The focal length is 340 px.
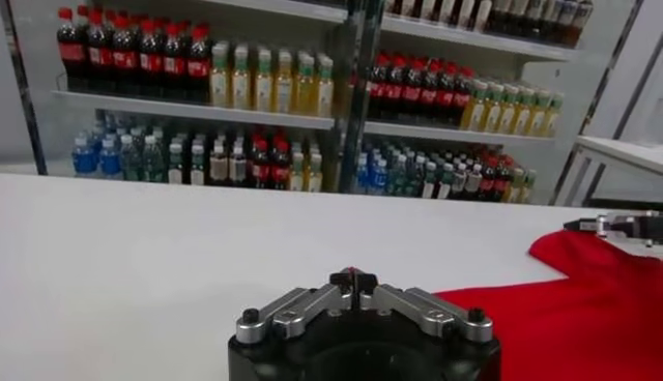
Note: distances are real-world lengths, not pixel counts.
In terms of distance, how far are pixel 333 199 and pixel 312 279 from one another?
16.8 centimetres

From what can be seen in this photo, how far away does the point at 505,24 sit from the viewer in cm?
127.2

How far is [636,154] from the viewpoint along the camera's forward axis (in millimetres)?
1123

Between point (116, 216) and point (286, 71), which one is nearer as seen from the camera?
point (116, 216)

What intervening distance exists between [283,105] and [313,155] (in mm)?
223

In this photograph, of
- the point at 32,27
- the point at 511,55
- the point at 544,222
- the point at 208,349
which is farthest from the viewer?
the point at 511,55

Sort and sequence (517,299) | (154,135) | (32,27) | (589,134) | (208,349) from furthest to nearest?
1. (589,134)
2. (154,135)
3. (32,27)
4. (517,299)
5. (208,349)

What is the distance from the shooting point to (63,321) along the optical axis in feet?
0.791

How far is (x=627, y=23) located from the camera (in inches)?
48.12

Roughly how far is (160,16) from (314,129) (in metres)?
0.719

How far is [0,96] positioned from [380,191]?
178.1cm

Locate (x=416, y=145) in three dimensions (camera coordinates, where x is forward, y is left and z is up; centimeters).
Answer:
(160.4, -40.0, 23.7)

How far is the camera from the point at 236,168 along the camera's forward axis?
123.2 cm

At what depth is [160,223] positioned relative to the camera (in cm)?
36.3

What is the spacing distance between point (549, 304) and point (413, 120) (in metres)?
1.091

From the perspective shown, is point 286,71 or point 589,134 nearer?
point 286,71

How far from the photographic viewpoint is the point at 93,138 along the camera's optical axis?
1.185 metres

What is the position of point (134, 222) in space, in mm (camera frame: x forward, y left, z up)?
(357, 207, -27)

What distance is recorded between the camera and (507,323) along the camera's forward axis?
11.76 inches

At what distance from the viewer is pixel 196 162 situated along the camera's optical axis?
120.7 cm

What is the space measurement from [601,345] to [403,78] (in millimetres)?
1127

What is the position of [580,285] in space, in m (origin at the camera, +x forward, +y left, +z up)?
(0.362, -0.266, -0.095)

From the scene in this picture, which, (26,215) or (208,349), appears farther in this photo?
(26,215)
